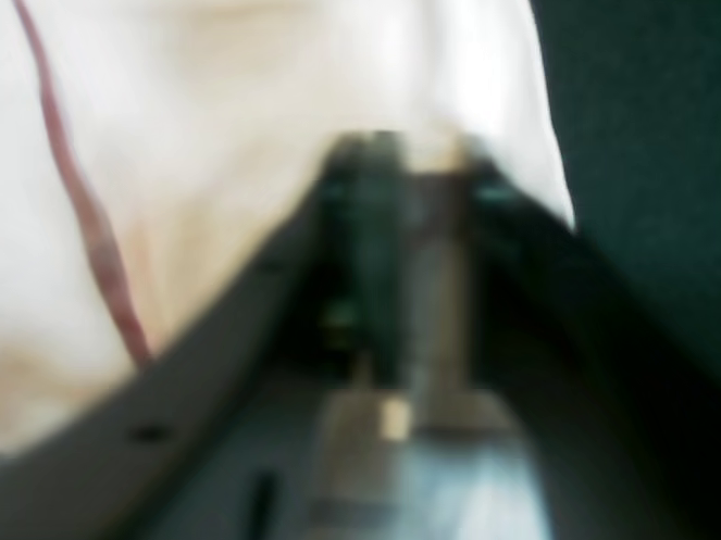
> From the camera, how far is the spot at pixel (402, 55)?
0.108m.
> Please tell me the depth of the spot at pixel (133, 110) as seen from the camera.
0.116m.
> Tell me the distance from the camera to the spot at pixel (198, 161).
0.116m.
